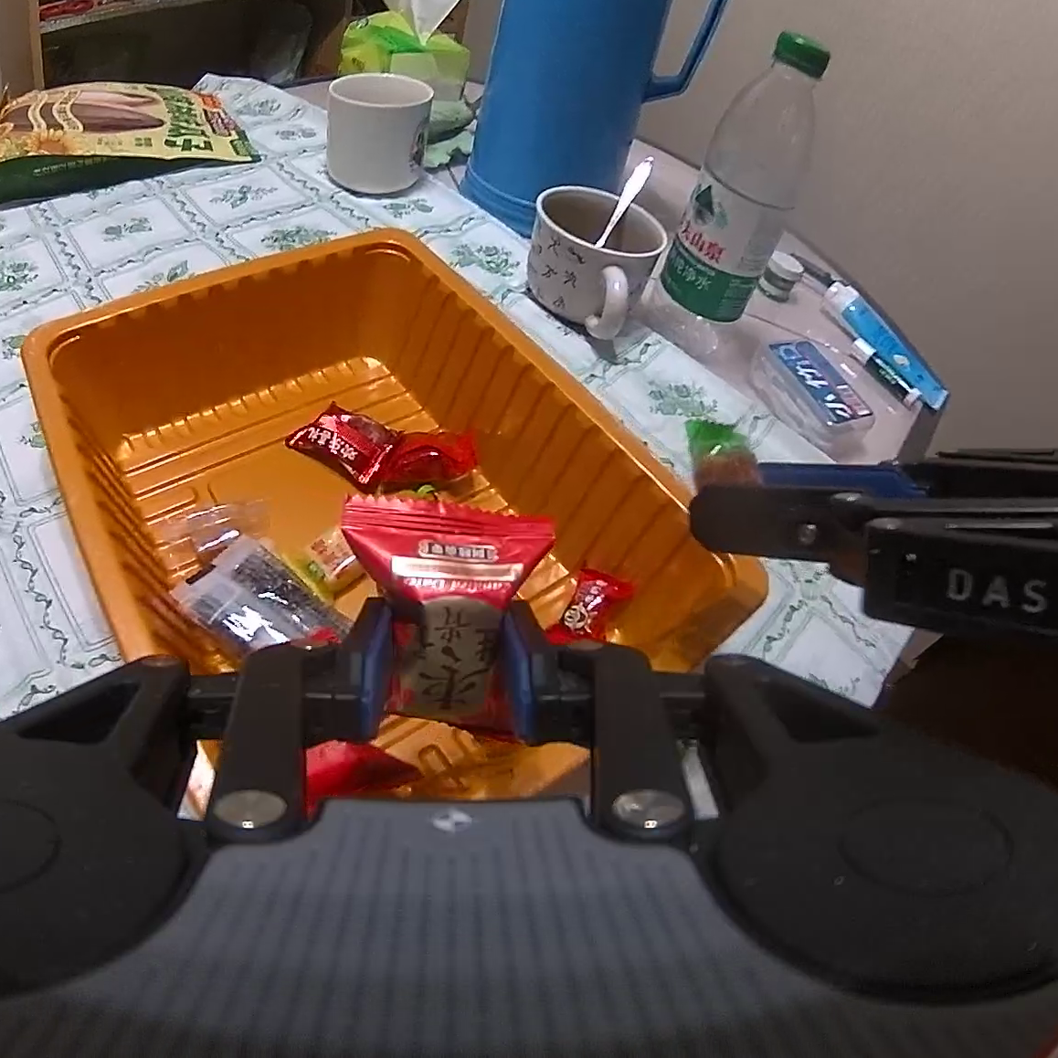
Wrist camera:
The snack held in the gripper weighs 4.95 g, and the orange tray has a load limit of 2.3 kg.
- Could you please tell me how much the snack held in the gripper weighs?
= The snack held in the gripper weighs 4.95 g.
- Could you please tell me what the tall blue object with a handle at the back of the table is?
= It looks like a thermos flask or a large jug.
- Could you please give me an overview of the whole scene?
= A gripper is holding a red wrapped snack above an orange plastic tray that contains several other small packets. Around the tray are cups, a plastic bottle, a tall blue container and a few other household items. Part of a second black gripper is visible on the right, holding something with a green wrapper.
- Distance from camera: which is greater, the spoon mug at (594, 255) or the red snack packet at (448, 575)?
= spoon mug
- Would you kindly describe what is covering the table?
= The table is covered with a pale cloth that has a green leafy pattern and a grid of lines.
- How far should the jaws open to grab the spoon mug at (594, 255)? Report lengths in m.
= 0.078
